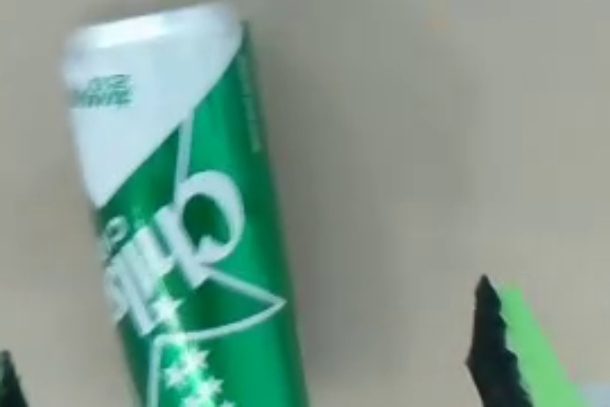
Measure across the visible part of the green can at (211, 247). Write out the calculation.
Actual size ≈ 4.9 cm
Opposite edges: (102, 267), (282, 235)
Apparent size = sqrt((282 - 102)^2 + (267 - 235)^2) = 183 px
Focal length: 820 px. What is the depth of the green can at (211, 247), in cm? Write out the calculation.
Depth = focal length * actual size / apparent size = 820 * 4.9 / 183 = 22.0 cm
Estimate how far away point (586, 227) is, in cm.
25.8
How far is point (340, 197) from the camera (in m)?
0.257
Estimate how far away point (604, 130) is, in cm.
25.5
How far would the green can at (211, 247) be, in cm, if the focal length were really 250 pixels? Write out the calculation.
Depth = focal length * actual size / apparent size = 250 * 4.9 / 183 = 6.7 cm
